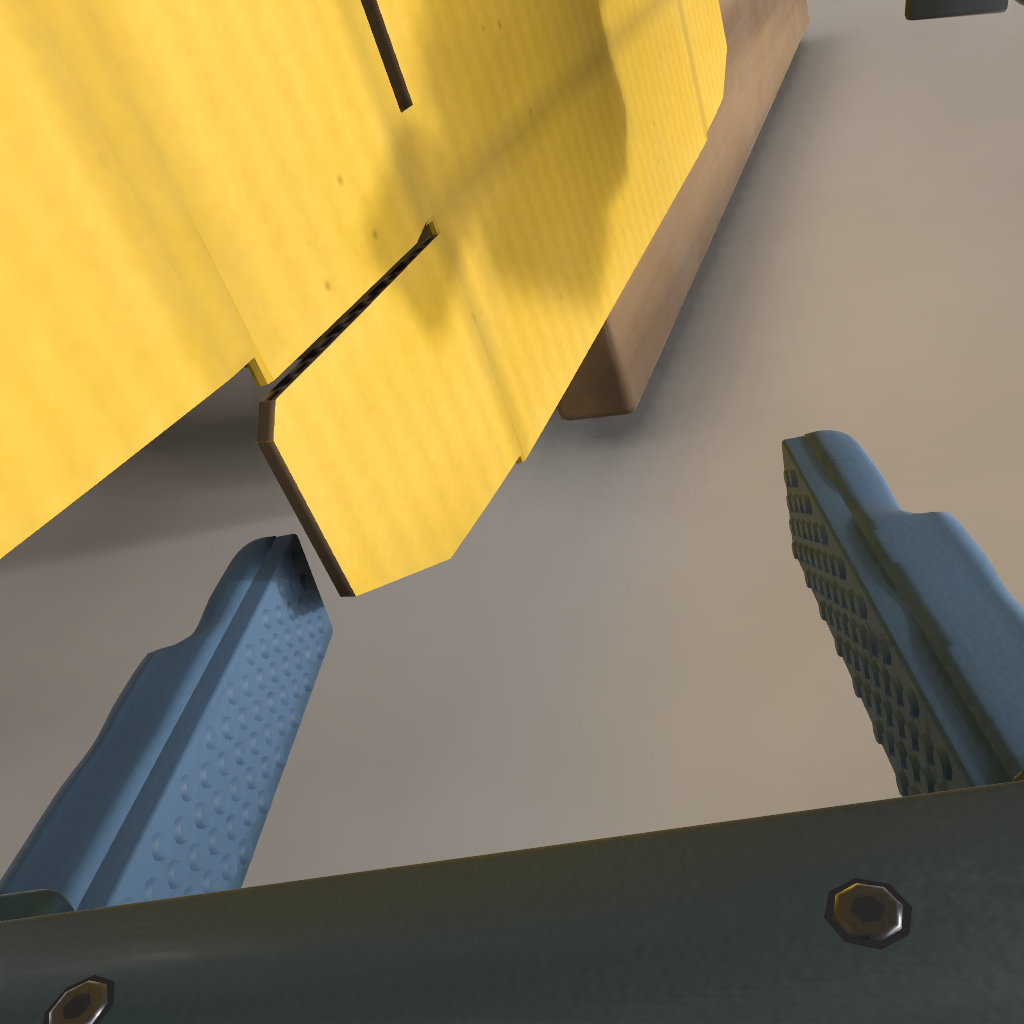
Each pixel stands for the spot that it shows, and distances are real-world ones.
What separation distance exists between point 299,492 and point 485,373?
0.201 ft

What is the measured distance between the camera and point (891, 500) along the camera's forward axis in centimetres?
12.1

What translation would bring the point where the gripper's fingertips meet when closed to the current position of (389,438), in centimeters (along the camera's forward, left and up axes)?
(-0.2, 2.5, 1.6)

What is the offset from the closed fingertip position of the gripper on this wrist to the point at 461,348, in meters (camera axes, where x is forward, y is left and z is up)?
(0.021, 0.014, 0.035)

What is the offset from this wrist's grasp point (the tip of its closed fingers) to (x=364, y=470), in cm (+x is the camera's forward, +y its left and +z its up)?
(-0.8, 2.8, 1.1)

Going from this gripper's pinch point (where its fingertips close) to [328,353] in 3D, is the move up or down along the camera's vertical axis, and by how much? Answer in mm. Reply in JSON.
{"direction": "up", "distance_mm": 28}

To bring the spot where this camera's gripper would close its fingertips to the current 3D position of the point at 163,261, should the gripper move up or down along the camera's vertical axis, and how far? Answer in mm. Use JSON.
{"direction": "up", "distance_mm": 34}

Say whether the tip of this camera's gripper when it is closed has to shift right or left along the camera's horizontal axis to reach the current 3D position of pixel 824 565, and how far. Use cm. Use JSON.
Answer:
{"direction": "right", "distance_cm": 3.5}

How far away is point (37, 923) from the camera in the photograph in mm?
70

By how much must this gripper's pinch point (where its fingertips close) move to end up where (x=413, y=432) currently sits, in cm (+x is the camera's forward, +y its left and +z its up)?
(0.5, 2.1, 1.8)

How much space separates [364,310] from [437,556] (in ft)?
0.141

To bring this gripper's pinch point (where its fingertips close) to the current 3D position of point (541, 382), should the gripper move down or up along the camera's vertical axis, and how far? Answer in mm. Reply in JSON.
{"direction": "up", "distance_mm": 33}

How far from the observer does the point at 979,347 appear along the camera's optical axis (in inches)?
10.36

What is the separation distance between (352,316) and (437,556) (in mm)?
43

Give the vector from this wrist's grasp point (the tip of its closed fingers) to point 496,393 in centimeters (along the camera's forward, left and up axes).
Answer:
(3.3, 0.8, 2.8)

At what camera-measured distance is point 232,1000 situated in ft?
0.196

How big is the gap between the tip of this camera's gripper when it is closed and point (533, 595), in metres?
0.083

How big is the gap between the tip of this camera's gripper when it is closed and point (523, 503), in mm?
118

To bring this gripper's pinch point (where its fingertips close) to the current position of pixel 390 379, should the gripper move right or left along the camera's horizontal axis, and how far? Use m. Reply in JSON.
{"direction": "left", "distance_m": 0.025}

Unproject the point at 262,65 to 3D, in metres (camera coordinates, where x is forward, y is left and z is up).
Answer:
(0.129, 0.034, 0.061)
